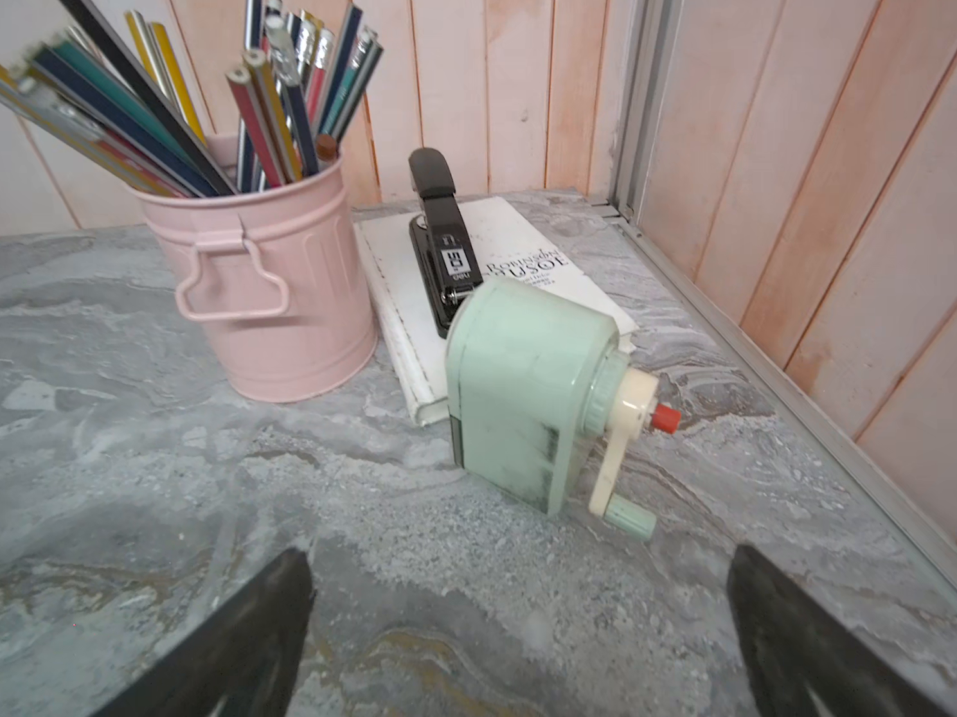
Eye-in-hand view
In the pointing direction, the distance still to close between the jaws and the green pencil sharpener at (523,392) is 74 millimeters.
